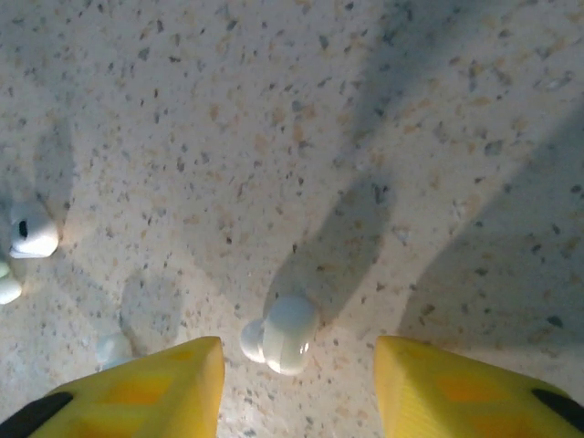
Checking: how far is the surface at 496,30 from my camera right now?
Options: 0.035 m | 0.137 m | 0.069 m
0.069 m
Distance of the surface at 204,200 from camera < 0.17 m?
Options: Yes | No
Yes
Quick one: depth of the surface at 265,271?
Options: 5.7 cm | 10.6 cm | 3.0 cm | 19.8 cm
10.6 cm
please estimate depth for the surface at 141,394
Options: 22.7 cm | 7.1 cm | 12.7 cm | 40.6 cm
7.1 cm
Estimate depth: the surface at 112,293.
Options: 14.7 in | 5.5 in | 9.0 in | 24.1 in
5.5 in
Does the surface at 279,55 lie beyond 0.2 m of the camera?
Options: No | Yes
No
